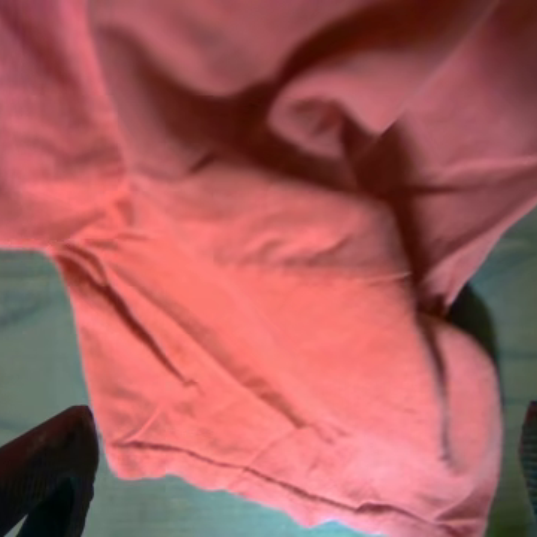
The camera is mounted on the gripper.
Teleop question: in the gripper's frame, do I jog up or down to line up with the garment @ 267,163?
Go up.
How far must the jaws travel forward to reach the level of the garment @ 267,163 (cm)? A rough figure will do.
Around 7 centimetres to go.
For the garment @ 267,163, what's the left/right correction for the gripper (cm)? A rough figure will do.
My estimate is 1 centimetre left.
